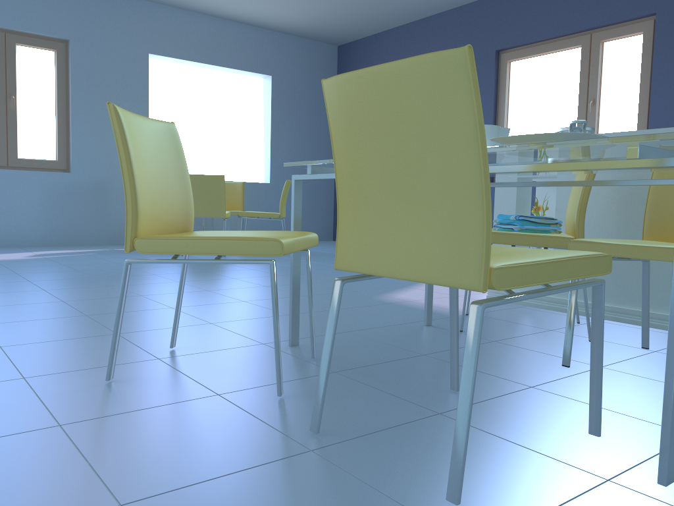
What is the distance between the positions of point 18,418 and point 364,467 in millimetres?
742

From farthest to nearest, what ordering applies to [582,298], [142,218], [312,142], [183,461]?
[312,142] → [582,298] → [142,218] → [183,461]

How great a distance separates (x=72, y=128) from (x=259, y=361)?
481cm

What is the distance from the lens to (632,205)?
2.42 metres

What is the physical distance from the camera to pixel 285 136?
23.4 ft

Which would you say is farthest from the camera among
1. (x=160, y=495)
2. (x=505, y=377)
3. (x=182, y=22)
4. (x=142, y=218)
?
(x=182, y=22)

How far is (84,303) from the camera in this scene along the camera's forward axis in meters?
2.59

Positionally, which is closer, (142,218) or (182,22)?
(142,218)

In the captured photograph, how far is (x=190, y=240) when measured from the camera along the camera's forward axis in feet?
4.61

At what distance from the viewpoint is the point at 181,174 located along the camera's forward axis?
5.65 ft

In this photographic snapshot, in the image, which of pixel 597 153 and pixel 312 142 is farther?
pixel 312 142

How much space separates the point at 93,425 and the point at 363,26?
6.24 m

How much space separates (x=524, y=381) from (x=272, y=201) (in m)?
5.73

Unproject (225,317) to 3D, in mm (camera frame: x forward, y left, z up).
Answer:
(2359, 451, -259)

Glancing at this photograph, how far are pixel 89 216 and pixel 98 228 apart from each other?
148 mm

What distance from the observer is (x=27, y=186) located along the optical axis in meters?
5.44

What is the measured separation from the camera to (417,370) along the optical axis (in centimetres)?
166

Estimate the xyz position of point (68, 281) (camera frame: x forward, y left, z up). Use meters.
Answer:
(3.26, 1.50, -0.16)

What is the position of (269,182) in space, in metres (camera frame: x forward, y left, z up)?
(7.04, 0.81, 0.85)

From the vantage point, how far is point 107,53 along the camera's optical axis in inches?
228

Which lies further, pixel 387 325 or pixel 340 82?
pixel 387 325

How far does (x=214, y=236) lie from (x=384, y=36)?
5990 millimetres

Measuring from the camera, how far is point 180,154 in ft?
5.69
